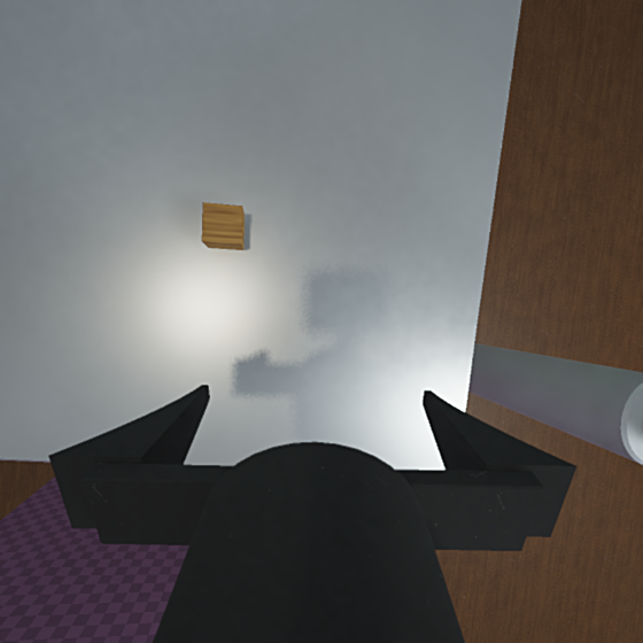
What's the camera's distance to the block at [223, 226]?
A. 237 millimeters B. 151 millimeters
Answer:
A
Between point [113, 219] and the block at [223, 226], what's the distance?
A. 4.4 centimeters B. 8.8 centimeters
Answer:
B
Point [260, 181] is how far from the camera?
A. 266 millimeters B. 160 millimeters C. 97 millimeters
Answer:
A
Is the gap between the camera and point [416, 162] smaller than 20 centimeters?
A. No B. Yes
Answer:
A
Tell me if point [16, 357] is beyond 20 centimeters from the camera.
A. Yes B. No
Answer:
A
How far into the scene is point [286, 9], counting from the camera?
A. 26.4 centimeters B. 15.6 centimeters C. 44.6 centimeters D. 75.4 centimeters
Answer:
A
